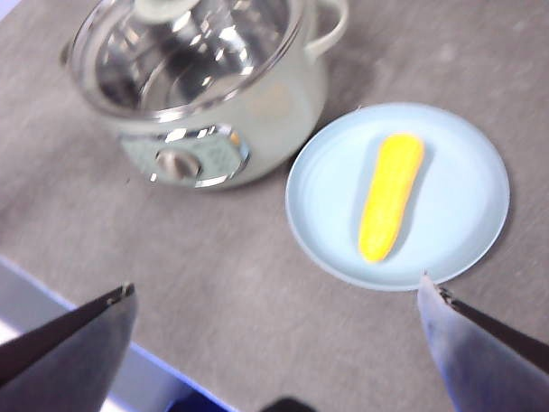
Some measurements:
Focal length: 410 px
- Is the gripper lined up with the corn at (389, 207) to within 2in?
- Nope.
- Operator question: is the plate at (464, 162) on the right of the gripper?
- Yep.
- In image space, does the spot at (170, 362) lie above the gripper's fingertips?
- Nope.
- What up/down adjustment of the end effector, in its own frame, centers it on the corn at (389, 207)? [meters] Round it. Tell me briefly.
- Shift 0.05m down.
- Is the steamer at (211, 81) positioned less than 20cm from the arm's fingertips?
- Nope.
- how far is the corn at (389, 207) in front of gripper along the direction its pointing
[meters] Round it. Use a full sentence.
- For the fingertips to be even with the corn at (389, 207), the arm must advance 0.23m.
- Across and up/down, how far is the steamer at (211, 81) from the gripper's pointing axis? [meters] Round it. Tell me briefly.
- Go 0.08m to the left and 0.04m up.
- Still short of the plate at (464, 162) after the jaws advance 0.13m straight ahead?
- Yep.
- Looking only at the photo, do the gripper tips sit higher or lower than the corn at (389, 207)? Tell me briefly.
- The gripper tips are lower in the photo.
